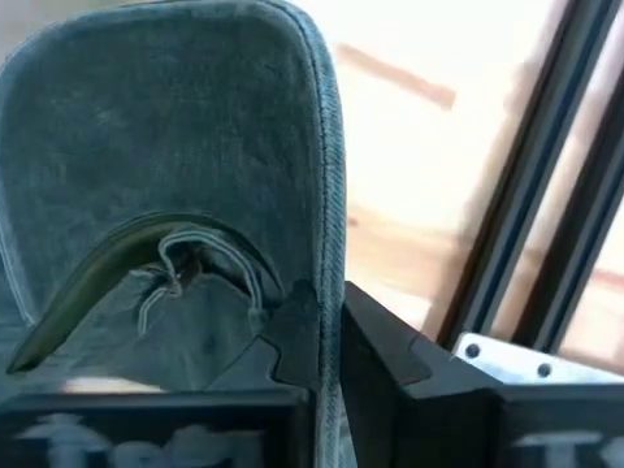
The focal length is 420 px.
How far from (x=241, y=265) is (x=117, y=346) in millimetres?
64

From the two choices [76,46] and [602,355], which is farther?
[602,355]

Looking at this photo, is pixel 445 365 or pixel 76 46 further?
pixel 76 46

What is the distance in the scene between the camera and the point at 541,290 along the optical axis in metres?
0.31

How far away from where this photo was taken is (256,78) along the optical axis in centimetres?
13.7

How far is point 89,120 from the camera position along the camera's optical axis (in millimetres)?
161

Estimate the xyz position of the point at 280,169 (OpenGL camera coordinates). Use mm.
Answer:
(-11, 22, -146)

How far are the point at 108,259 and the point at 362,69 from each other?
0.18 m

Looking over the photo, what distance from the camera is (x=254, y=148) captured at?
0.497 ft

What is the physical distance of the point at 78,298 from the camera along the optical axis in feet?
0.53

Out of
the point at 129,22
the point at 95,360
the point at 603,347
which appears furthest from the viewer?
the point at 603,347

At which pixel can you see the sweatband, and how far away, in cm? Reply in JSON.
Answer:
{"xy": [159, 255], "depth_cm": 16.8}

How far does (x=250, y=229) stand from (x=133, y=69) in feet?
0.24

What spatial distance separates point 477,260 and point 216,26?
236mm

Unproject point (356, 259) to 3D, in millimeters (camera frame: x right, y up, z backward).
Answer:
(29, -17, -280)

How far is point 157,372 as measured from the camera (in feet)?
0.57

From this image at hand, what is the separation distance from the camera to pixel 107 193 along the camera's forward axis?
6.76 inches

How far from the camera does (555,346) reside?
1.034 ft
